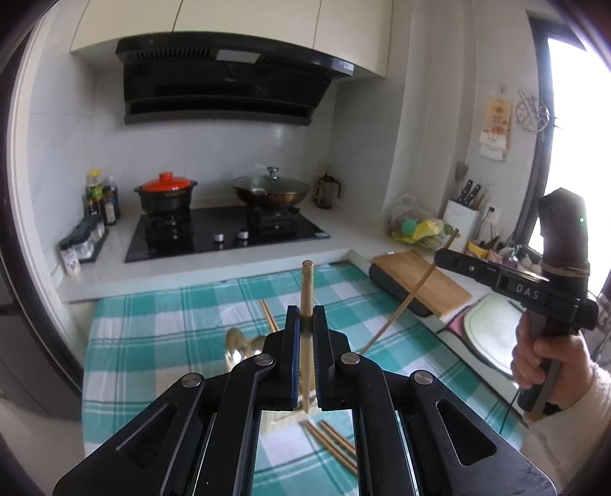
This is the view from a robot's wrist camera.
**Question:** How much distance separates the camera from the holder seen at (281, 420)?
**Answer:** about 12 inches

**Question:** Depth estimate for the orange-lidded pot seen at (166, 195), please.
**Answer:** about 27 inches

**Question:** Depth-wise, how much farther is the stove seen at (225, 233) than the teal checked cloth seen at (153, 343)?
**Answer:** about 16 inches

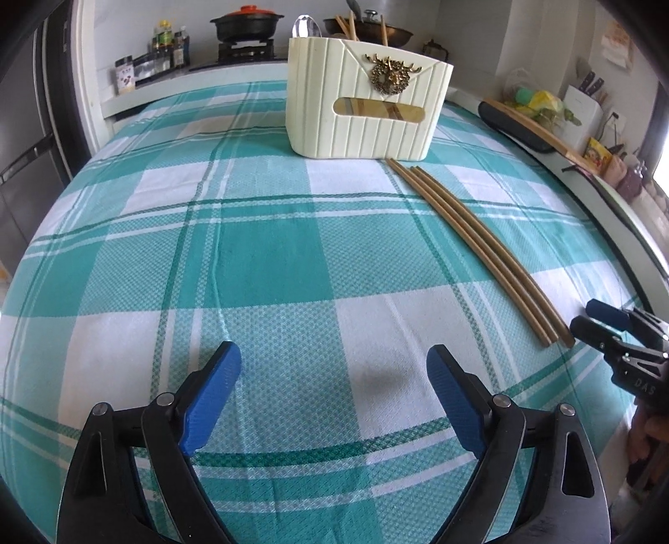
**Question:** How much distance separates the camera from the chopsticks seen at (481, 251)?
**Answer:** about 7 inches

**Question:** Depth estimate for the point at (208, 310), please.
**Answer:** about 5 inches

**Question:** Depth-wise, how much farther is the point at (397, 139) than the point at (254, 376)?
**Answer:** about 5 inches

